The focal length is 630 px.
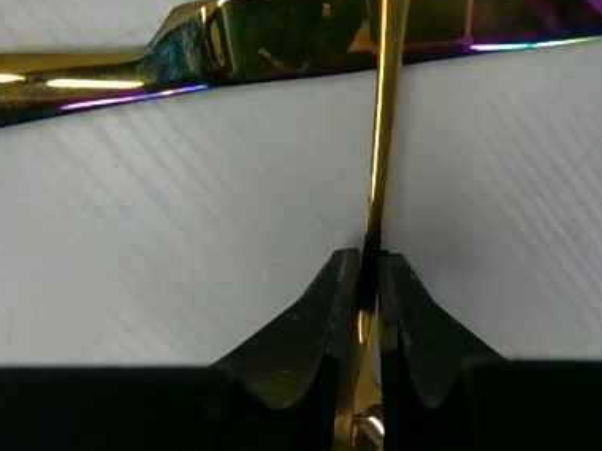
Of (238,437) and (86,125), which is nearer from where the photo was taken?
(238,437)

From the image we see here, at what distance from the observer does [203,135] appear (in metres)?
0.147

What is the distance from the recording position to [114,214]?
0.157m

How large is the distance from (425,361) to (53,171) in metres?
0.110

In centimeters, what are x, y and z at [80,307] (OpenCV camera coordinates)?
(-5.6, 2.1, 16.8)

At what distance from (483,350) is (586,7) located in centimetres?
8.1

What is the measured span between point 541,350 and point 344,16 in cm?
9.4

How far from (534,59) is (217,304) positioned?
0.096 meters

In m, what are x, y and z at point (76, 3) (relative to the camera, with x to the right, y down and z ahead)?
(-0.049, -0.049, 0.140)

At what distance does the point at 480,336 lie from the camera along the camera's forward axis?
0.506 ft

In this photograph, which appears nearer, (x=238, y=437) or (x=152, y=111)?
(x=238, y=437)

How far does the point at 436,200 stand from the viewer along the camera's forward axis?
0.471 ft

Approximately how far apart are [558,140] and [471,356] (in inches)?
2.87

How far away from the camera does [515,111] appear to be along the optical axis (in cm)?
13.4

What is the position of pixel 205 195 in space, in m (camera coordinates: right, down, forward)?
(-0.022, -0.007, 0.152)

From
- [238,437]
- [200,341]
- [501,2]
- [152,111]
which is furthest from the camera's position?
[200,341]

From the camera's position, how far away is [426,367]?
7.9 cm

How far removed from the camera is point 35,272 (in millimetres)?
166

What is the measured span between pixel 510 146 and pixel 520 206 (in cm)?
1.5

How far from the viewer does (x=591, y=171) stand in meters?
0.136

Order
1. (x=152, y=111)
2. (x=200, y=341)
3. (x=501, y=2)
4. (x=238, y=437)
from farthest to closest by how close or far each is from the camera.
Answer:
(x=200, y=341) > (x=152, y=111) > (x=501, y=2) > (x=238, y=437)

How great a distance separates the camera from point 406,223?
0.481ft
